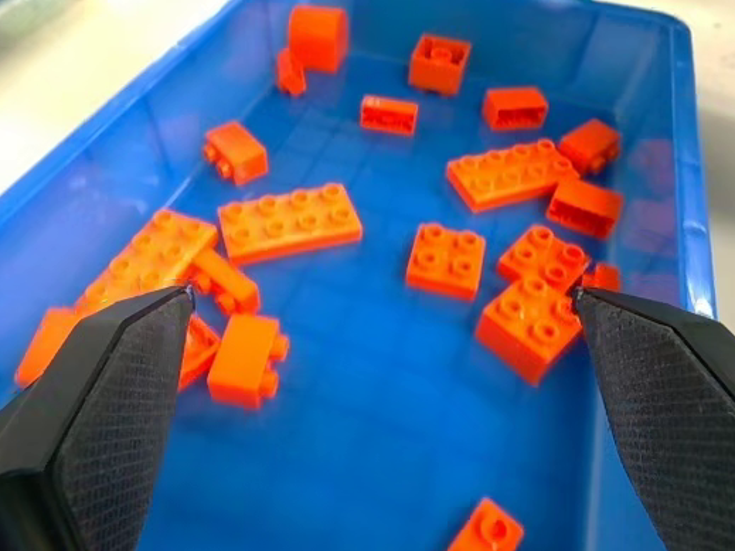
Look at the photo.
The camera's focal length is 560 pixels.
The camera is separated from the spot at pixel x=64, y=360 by 0.07 m.
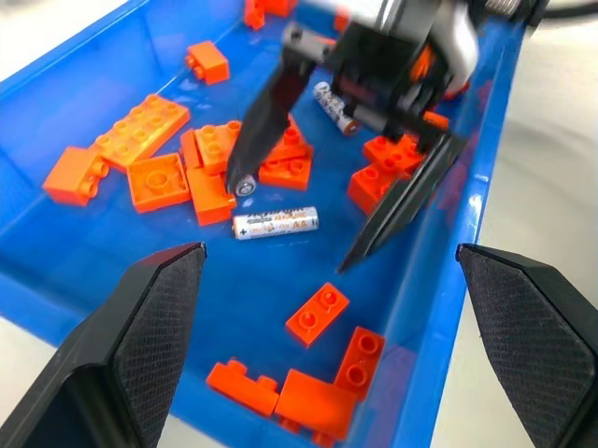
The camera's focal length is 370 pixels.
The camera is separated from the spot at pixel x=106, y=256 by 0.19 m.
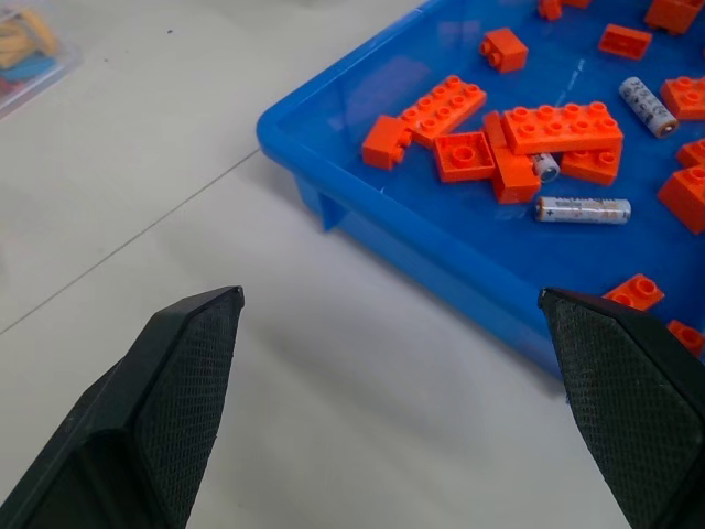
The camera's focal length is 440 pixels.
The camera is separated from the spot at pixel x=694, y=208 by 0.22 m.
